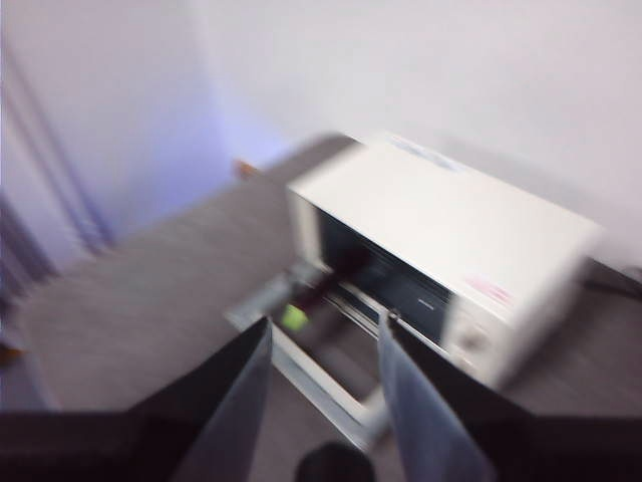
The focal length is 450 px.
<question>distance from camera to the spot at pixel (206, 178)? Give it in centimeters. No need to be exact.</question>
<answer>162cm</answer>
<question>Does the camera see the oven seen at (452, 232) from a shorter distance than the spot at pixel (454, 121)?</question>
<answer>yes</answer>
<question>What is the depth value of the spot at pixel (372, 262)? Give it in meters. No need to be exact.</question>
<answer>0.65m</answer>
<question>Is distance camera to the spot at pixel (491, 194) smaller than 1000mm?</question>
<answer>yes</answer>
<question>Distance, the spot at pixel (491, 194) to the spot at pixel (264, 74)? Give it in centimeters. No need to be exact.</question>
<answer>79cm</answer>
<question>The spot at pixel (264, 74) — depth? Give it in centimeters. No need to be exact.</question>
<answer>119cm</answer>
